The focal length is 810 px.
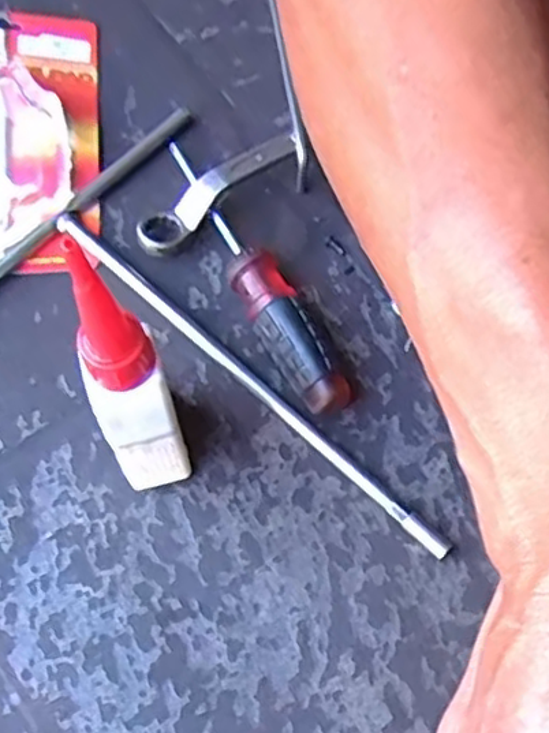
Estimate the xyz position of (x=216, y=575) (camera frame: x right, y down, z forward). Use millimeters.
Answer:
(-31, 111, 415)

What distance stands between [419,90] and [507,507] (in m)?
0.110

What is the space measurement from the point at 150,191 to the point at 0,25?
5.48 inches

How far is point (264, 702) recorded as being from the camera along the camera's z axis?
1.279 ft

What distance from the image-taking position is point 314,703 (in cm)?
39.0

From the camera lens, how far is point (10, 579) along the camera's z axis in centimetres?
41.4

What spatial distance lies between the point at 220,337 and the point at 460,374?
25.8cm

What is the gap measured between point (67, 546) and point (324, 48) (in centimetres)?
28.4

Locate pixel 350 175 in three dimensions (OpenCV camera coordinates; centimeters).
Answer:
(2.2, -5.3, 24.3)

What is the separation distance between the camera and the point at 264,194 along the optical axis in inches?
19.72

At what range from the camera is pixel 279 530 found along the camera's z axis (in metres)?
0.425

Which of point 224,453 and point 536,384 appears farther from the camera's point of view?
point 224,453

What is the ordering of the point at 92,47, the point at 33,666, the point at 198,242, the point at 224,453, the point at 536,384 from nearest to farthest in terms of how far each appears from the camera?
1. the point at 536,384
2. the point at 33,666
3. the point at 224,453
4. the point at 198,242
5. the point at 92,47

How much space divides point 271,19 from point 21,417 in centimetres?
28.9

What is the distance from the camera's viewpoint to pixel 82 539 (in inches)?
16.62

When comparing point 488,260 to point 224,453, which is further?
point 224,453

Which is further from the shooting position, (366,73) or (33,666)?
(33,666)

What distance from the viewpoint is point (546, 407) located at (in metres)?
0.207

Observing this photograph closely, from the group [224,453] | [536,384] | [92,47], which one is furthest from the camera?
[92,47]

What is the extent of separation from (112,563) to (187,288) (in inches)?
6.47

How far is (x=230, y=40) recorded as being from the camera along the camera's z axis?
1.774ft

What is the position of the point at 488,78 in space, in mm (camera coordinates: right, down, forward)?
(53, -70, 217)

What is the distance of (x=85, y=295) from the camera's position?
0.291 metres
